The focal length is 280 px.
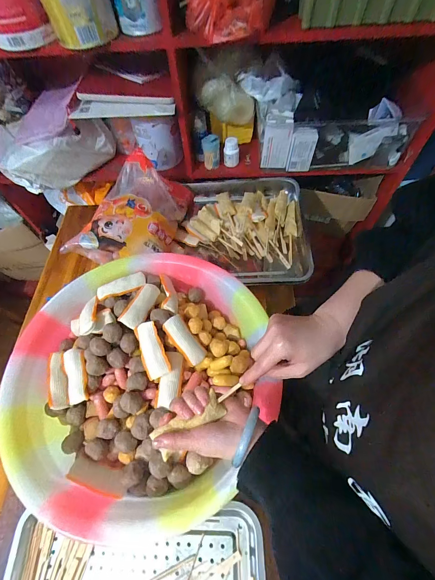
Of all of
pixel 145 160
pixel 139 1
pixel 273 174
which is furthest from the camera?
pixel 273 174

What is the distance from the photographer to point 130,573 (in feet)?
1.356

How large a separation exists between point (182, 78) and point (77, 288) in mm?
499

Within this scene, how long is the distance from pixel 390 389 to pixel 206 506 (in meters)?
0.294

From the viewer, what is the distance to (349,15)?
1.666ft

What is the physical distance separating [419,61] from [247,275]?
22.96 inches

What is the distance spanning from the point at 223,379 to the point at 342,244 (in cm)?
83.4

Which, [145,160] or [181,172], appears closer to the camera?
[145,160]

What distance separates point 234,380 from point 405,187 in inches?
32.53

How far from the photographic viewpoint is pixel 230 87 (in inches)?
26.57

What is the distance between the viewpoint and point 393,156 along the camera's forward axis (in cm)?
75.8

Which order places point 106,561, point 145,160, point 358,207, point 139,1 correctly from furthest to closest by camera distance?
point 358,207 > point 145,160 > point 139,1 > point 106,561

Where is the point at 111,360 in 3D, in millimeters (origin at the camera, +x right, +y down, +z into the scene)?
(-190, 126, 508)

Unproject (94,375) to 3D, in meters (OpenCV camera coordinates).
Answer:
(-0.220, 0.153, 0.505)

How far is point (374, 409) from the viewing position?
24.6 centimetres

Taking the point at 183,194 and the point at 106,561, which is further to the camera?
the point at 183,194

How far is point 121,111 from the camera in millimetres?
635

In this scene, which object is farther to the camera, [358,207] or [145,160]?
[358,207]

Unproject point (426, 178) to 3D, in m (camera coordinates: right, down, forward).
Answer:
(0.630, -0.337, 0.852)

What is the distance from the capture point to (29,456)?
16.91 inches

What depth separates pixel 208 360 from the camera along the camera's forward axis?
52.6 centimetres

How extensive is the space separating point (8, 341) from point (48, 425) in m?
1.138

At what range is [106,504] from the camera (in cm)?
41.4
